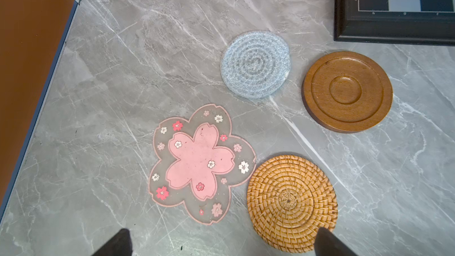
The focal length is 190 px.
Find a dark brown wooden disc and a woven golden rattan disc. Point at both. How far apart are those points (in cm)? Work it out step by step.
Dark brown wooden disc: at (347, 90), depth ~ 26.0 cm
Woven golden rattan disc: at (290, 193), depth ~ 23.9 cm
Difference across the image ~ 15.2 cm
Depth difference = 26.0 - 23.9 = 2.1 cm
Total distance = sqrt(difference across the image**2 + depth difference**2) = sqrt(15.2**2 + 2.1**2) = 15.3 cm
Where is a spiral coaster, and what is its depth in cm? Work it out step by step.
Pixel: (255, 63)
Opposite edges: (220, 64), (290, 64)
Size in the image = 290 - 220 = 70 px
Physical size ~ 10.4 cm
Distance = focal length * physical size / size in the image = 190 * 10.4 / 70 = 28.2 cm
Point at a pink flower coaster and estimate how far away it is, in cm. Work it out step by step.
Pixel: (206, 162)
Opposite edges: (168, 206), (227, 114)
Size in the image = sqrt((227 - 168)**2 + (206 - 114)**2) = 109 px
Physical size ~ 14.7 cm
Distance = focal length * physical size / size in the image = 190 * 14.7 / 109 = 25.6 cm
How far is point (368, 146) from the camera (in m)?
0.244
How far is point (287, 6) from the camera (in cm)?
31.0
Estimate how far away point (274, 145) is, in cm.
26.1
